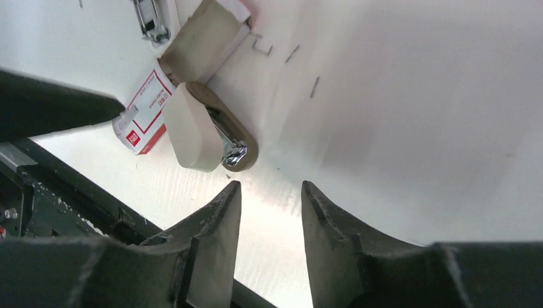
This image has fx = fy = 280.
Does the box at pixel column 214, row 31 lie left or right of the jaws? Left, that's it.
How far does the hand have to reach forward to get level with the box at pixel column 214, row 31 in mm? Roughly is fine. The box at pixel column 214, row 31 is 100 mm ahead.
